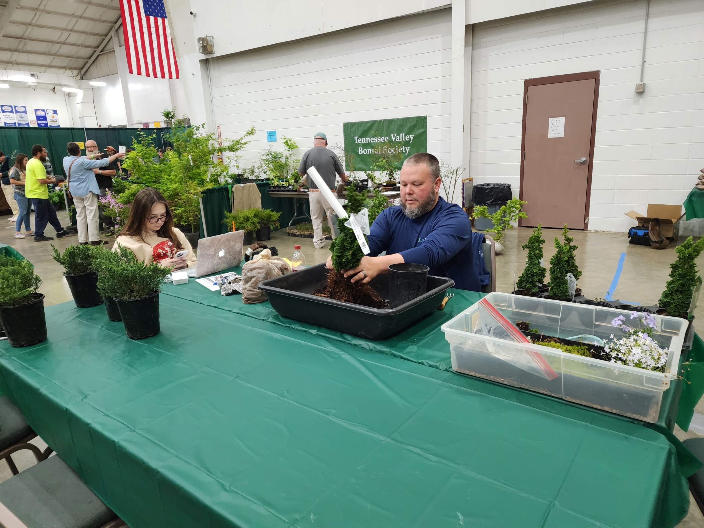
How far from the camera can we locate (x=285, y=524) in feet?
2.38

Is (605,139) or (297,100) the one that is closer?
(605,139)

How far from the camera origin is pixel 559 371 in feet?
3.37

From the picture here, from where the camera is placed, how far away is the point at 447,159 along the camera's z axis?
6.62 metres

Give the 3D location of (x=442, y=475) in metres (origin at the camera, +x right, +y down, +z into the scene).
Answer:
(0.17, 0.41, 0.82)

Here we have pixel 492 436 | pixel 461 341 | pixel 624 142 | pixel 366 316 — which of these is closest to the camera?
pixel 492 436

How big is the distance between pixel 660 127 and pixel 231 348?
6121 millimetres

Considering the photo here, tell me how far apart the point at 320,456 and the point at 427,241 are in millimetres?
1157

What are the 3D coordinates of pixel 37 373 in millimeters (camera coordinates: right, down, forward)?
(-968, 337, 1311)

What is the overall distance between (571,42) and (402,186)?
200 inches

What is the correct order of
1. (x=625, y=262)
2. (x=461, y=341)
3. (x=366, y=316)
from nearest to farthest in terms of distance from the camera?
(x=461, y=341)
(x=366, y=316)
(x=625, y=262)

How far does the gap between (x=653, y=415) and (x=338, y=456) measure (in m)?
0.69

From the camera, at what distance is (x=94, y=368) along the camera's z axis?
131 centimetres

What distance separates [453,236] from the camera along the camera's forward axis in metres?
1.87

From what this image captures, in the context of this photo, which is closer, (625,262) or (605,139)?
(625,262)

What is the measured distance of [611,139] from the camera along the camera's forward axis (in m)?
5.64

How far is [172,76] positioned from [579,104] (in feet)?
24.7

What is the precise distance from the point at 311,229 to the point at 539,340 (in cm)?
599

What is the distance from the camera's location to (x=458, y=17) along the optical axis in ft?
19.4

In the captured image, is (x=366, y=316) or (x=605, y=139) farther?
(x=605, y=139)

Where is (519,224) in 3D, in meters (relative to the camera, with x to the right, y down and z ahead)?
(2.63, -0.63, 6.68)

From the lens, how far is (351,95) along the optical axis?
723cm

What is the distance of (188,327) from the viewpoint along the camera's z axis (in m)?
1.60
